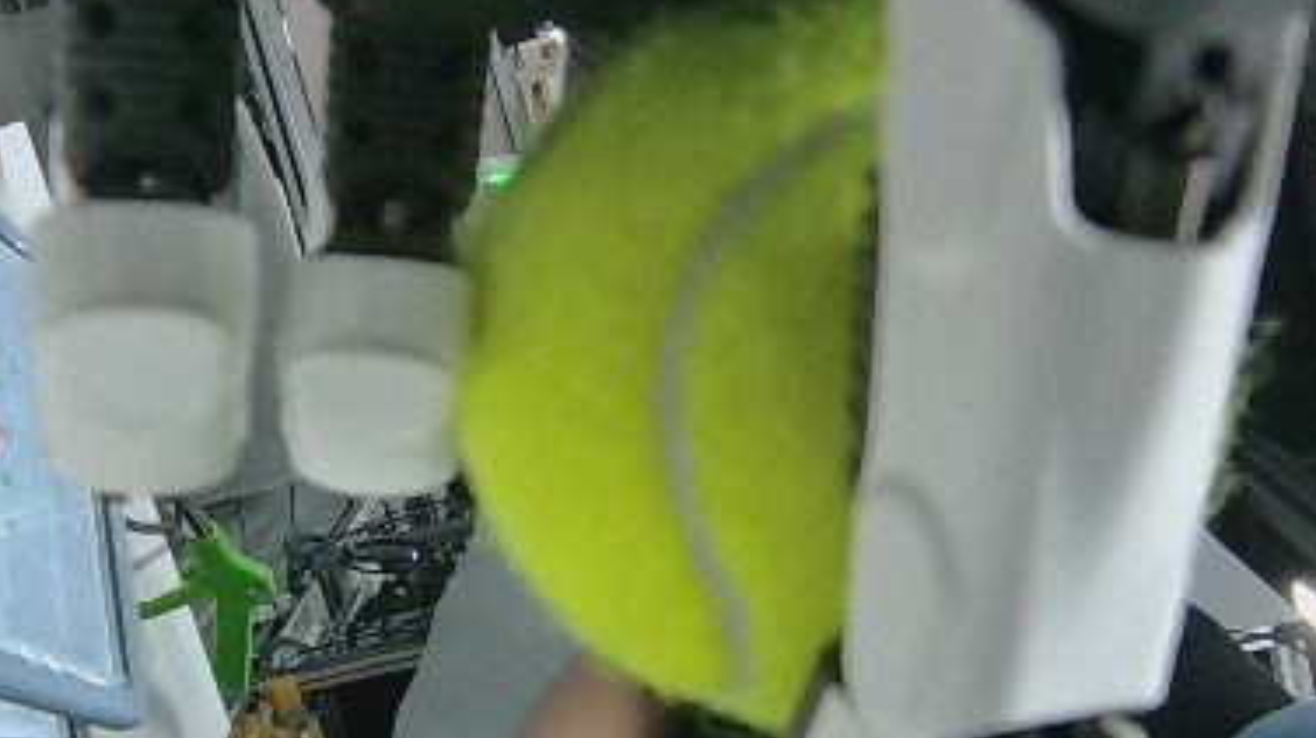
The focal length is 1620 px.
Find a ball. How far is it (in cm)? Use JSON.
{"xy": [687, 379], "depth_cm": 11.4}
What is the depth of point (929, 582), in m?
0.091
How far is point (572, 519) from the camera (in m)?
0.126
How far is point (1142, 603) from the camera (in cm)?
8.9
